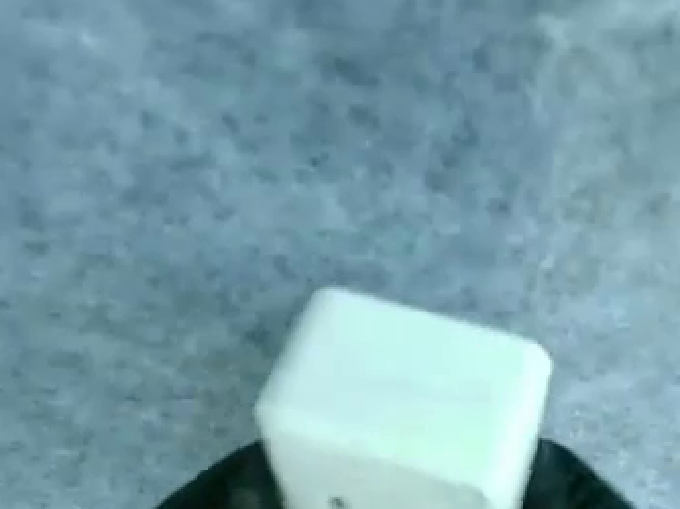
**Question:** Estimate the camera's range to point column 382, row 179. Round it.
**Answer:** 5 inches

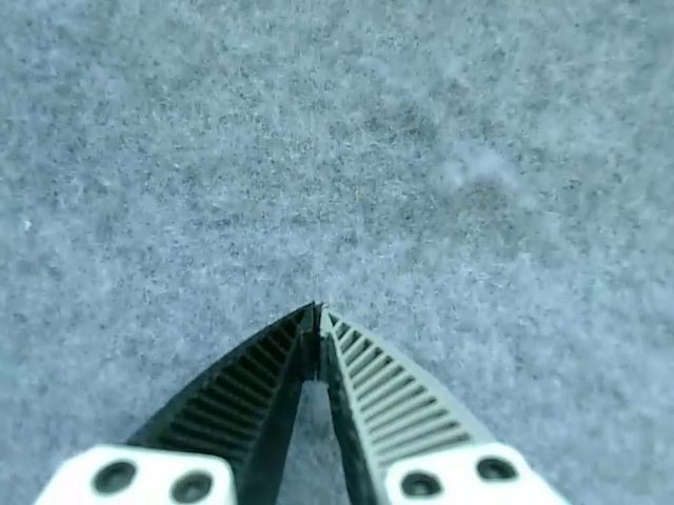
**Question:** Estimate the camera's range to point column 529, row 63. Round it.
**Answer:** 6 inches

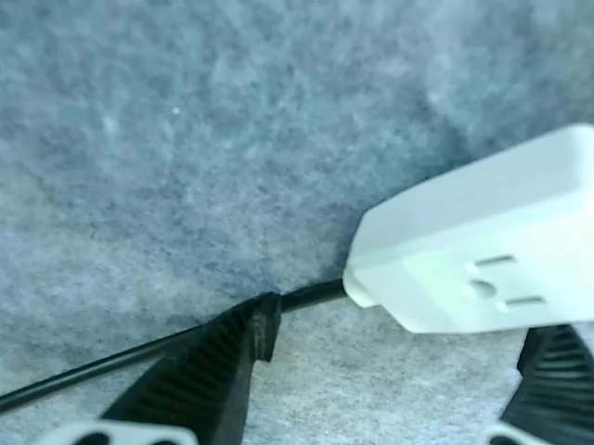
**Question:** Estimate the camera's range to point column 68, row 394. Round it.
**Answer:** 6 inches

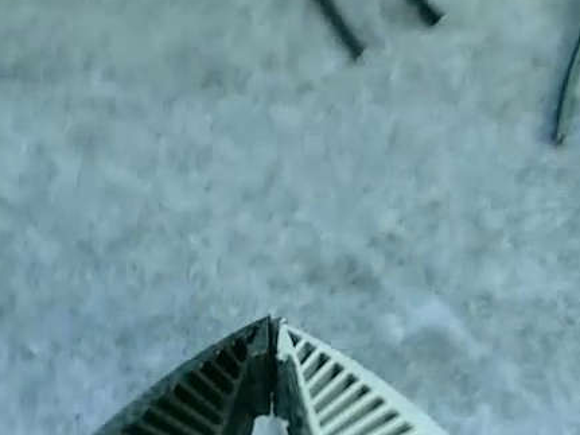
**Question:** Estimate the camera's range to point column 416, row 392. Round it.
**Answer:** 6 inches

